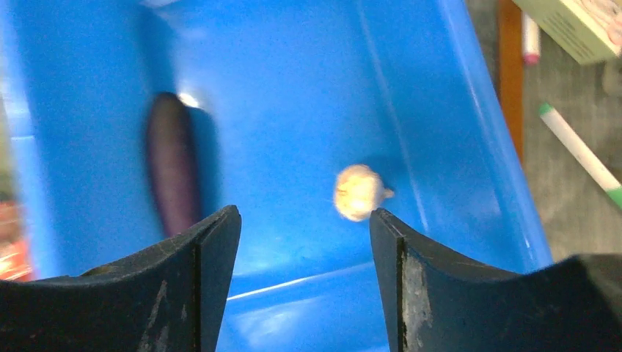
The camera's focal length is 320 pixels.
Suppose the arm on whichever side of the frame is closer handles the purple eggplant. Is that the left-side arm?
Yes.
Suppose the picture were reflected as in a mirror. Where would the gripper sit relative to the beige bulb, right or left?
Right.
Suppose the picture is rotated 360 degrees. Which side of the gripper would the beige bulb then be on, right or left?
Right.
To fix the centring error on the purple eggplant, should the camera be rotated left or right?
Left.
